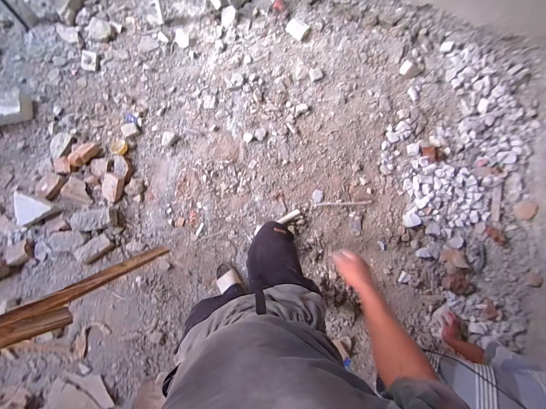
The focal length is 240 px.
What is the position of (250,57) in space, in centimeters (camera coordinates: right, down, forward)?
(-13.6, -87.8, 142.5)

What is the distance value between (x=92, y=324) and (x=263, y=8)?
1995 millimetres

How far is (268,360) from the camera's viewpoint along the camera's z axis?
0.292 meters

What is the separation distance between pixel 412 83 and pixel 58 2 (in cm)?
214.1

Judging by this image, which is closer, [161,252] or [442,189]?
[161,252]

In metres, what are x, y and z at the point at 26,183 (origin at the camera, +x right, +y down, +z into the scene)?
(-1.267, -0.107, 1.224)

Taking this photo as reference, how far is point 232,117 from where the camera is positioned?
136.8cm

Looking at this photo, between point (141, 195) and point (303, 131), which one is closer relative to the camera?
point (141, 195)

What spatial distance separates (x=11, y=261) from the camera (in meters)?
1.112

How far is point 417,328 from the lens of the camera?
52.75 inches

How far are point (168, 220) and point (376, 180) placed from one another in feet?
4.052

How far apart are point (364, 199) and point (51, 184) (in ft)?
5.535

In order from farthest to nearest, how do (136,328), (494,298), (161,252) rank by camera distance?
1. (494,298)
2. (136,328)
3. (161,252)

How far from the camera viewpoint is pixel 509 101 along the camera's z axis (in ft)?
5.247

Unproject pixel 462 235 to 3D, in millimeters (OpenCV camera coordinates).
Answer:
(1160, 188, 1462)

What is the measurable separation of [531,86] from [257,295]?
2.418 metres

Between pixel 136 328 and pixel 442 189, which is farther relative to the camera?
pixel 442 189

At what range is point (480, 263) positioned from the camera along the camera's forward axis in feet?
4.713

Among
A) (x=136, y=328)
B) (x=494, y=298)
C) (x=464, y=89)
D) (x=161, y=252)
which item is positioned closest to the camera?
(x=161, y=252)

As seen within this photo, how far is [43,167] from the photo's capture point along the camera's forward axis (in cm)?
122.8

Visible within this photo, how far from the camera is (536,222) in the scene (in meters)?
1.460

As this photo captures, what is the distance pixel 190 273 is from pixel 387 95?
1.599 m

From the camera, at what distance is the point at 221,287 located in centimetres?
120.8
